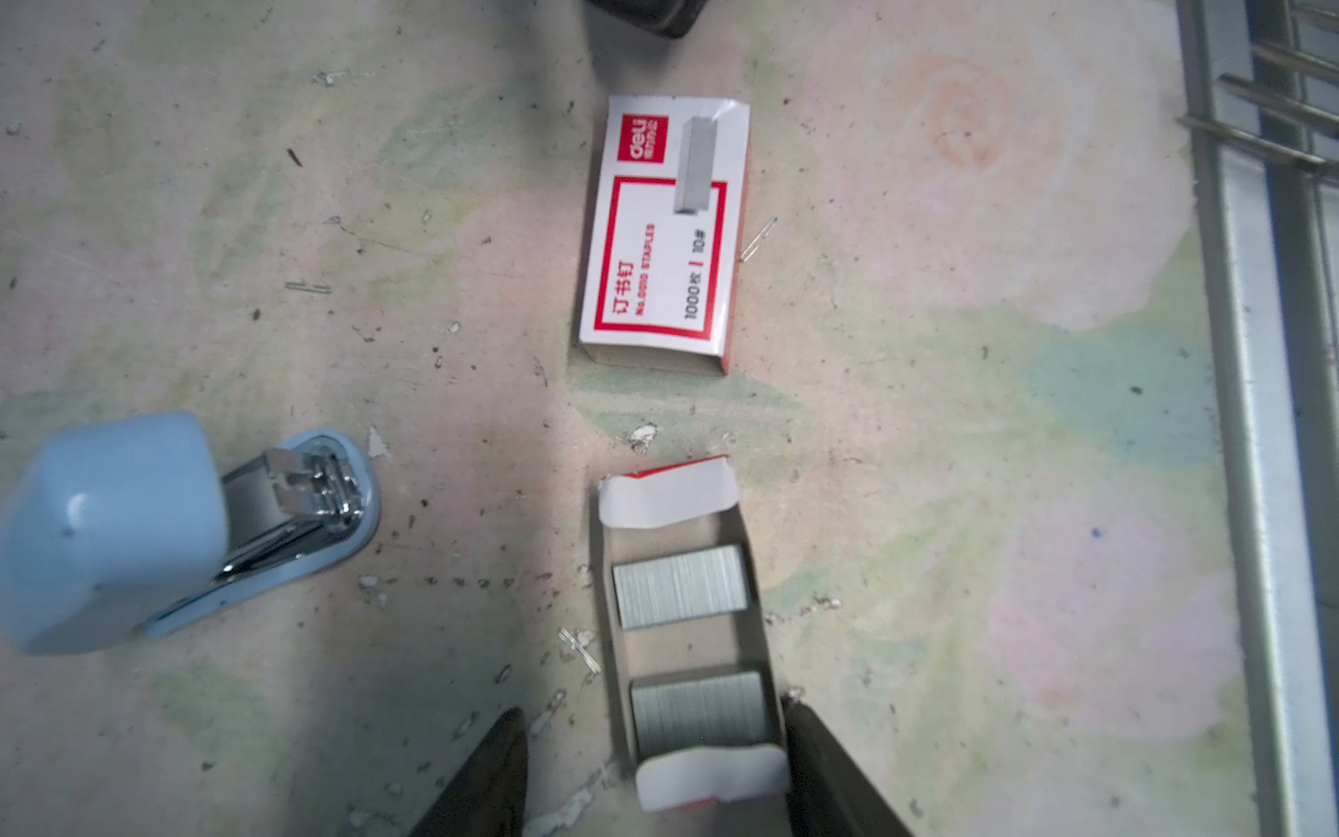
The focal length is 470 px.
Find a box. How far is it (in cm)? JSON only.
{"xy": [662, 259], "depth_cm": 9.6}
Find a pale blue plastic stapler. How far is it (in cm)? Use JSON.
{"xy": [137, 542], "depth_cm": 6.9}
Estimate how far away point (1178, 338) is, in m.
0.10
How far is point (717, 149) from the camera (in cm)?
9.7
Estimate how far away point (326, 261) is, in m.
0.12
